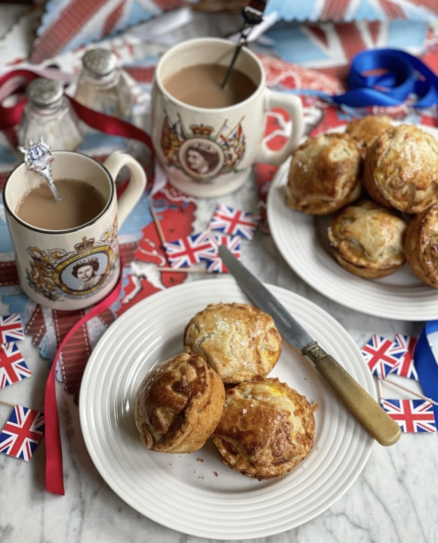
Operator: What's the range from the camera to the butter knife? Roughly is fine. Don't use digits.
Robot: sixty-five centimetres
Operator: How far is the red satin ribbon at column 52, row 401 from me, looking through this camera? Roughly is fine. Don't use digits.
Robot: sixty-five centimetres
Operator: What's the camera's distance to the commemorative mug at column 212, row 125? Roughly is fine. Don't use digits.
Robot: seventy-one centimetres
